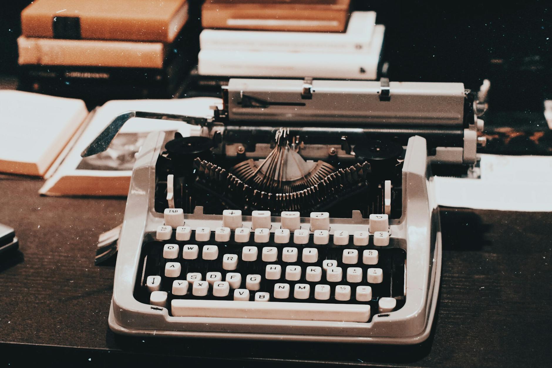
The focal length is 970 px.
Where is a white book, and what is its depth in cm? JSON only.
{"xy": [295, 62], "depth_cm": 113.6}
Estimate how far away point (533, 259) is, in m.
1.021
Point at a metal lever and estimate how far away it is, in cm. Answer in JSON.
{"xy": [127, 116], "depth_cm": 101.0}
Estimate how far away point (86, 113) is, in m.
1.249
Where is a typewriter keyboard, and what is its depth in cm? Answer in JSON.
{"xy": [271, 272], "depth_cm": 90.9}
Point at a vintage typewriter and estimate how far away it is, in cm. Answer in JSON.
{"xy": [292, 214], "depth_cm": 94.1}
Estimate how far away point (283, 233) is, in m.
0.931
